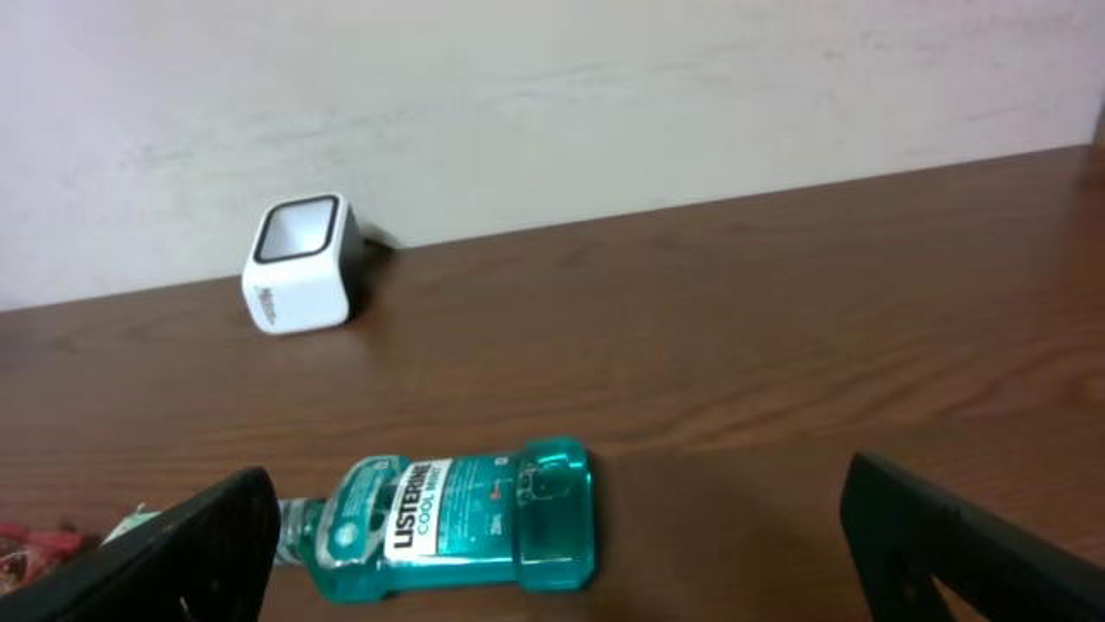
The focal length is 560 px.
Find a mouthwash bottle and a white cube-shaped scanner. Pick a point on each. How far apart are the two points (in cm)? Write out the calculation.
Mouthwash bottle: at (473, 519), depth ≈ 25.1 cm
White cube-shaped scanner: at (301, 275), depth ≈ 46.7 cm
Difference across the image ≈ 21.1 cm
Depth difference = 46.7 - 25.1 = 21.6 cm
Total distance = sqrt(difference across the image^2 + depth difference^2) = sqrt(21.1^2 + 21.6^2) = 30.2 cm
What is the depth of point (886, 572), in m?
0.084
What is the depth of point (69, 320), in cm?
60.3
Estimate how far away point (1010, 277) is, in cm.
39.8
